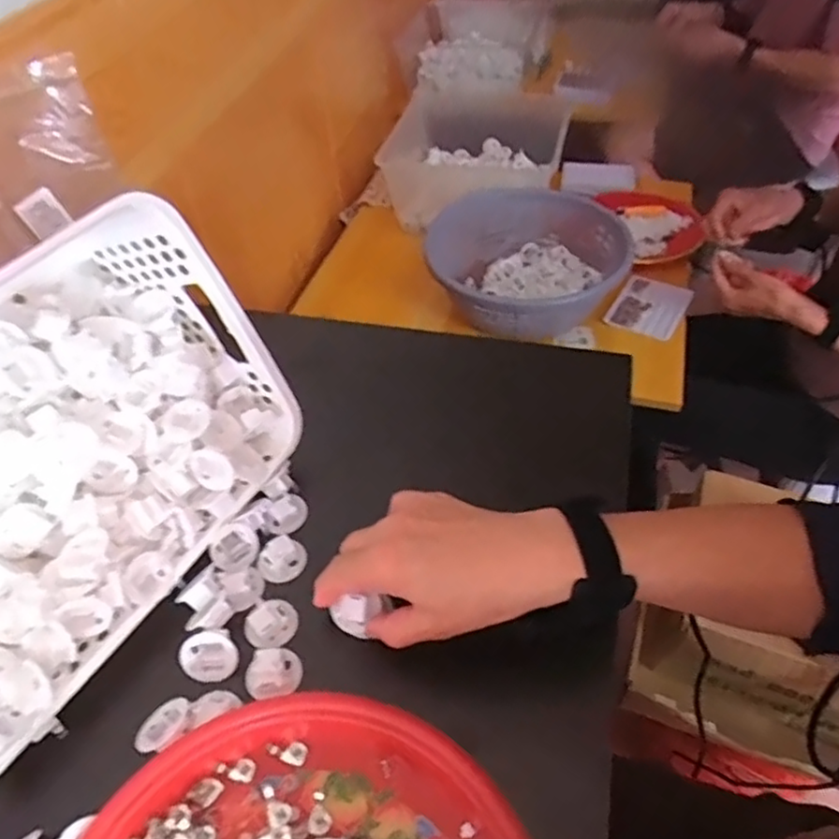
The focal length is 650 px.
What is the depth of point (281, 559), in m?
0.450
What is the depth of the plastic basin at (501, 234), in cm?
102.8
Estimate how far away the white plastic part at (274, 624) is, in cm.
42.7
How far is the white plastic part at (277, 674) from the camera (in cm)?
40.1
